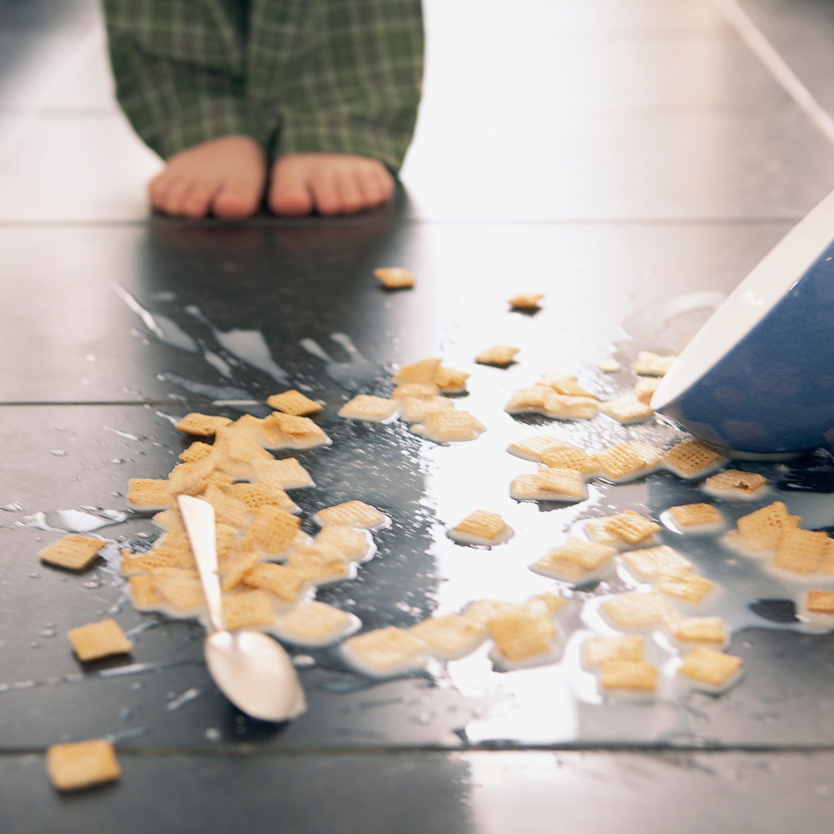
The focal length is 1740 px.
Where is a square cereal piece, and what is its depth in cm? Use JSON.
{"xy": [385, 651], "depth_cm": 63.9}
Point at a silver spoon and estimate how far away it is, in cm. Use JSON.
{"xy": [243, 647], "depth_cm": 63.3}
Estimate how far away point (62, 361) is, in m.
0.892
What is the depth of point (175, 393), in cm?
85.0
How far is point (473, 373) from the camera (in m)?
0.873
